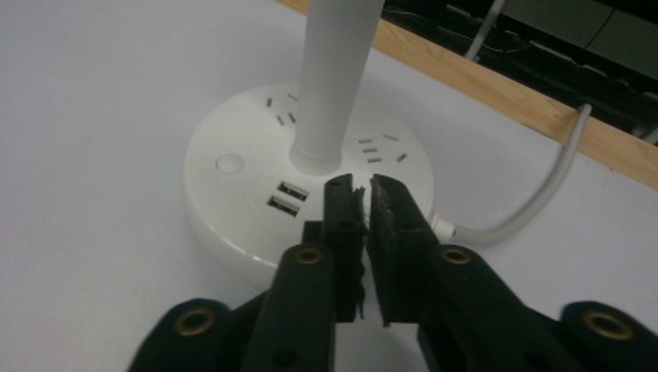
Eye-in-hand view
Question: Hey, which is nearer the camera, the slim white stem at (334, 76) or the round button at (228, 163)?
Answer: slim white stem

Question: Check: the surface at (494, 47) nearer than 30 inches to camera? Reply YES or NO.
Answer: NO.

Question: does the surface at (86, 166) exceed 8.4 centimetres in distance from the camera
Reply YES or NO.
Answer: YES.

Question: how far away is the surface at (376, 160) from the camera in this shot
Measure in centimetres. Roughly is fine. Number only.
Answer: 16

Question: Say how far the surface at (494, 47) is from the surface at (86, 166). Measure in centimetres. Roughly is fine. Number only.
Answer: 187

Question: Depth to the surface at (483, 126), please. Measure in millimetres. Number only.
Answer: 242

